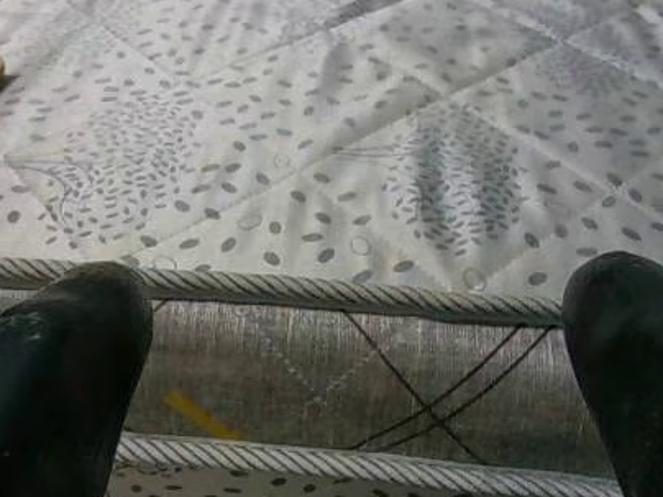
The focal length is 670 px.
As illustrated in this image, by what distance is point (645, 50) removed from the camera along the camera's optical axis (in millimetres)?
397

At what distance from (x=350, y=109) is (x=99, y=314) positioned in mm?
278

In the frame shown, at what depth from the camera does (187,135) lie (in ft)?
1.078

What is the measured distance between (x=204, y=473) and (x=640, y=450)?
0.240 meters

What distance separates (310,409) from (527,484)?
0.299 feet

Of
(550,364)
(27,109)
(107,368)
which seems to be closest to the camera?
(107,368)

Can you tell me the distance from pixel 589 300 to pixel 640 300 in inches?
0.46

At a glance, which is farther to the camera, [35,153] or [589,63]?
[589,63]

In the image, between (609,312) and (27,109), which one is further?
(27,109)

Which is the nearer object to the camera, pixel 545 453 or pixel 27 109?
pixel 545 453

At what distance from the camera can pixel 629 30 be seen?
41.3cm

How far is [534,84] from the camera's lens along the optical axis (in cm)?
36.6

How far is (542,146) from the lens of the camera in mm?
327

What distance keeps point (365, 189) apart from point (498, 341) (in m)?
0.092

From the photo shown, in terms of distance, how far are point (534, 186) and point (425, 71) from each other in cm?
10.5

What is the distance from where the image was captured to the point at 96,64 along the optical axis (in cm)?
37.4

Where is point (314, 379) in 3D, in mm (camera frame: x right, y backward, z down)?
(-7, -256, 51)

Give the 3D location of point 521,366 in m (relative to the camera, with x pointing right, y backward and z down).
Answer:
(0.071, -0.250, 0.045)

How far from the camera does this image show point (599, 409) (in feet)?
0.295

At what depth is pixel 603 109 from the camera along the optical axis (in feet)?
1.148

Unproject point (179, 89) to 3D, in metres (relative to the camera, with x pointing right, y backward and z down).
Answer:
(-0.082, -0.357, -0.085)

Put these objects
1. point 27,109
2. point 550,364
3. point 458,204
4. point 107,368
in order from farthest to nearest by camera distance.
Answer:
point 27,109 > point 458,204 > point 550,364 > point 107,368

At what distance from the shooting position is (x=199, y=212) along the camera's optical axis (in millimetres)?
290
